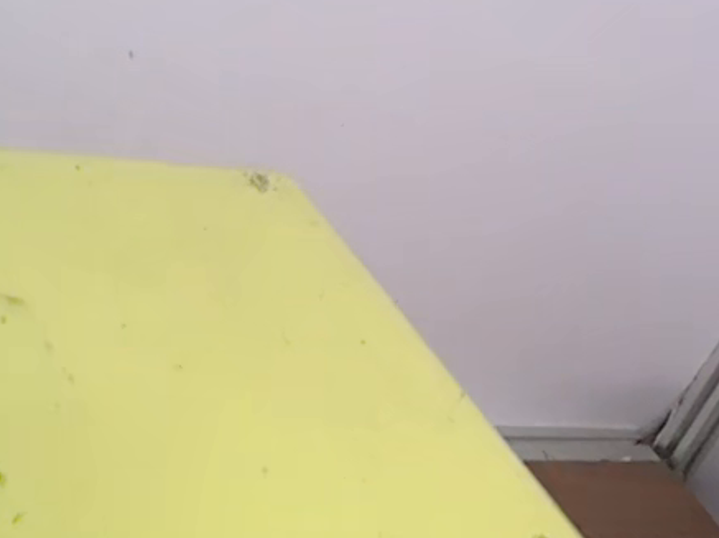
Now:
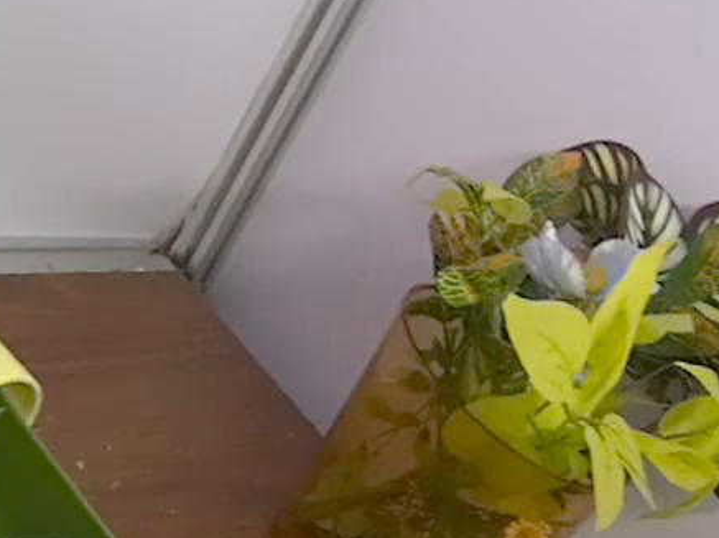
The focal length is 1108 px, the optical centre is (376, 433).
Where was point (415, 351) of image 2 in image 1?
out of view
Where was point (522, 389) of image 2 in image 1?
out of view
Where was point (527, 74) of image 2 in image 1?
out of view
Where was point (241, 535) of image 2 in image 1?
out of view
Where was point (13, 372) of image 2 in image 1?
out of view
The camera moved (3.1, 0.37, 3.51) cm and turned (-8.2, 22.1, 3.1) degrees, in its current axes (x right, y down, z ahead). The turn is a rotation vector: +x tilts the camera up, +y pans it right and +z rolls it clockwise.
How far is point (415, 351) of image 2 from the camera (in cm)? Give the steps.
Match in image 1: out of view, so can't triangulate
Depth: about 63.2 cm
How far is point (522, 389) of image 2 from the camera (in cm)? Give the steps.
Match in image 1: out of view, so can't triangulate
Depth: about 56.4 cm
